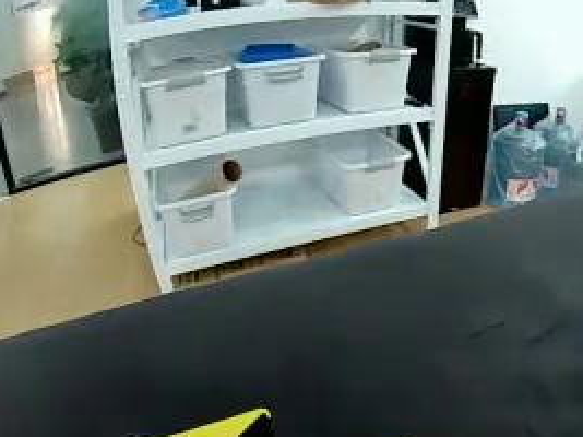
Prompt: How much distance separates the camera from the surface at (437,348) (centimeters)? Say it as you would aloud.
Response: thirty-six centimetres

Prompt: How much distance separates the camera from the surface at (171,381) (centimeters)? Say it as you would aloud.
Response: thirty-seven centimetres

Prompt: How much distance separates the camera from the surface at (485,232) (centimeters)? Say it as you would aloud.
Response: fifty-two centimetres

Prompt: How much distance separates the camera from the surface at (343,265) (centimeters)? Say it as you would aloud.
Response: forty-nine centimetres

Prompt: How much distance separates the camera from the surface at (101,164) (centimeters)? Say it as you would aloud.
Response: three hundred fourteen centimetres

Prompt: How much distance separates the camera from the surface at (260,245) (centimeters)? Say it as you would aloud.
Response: one hundred sixty-five centimetres

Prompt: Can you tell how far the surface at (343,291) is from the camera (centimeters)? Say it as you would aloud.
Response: forty-five centimetres

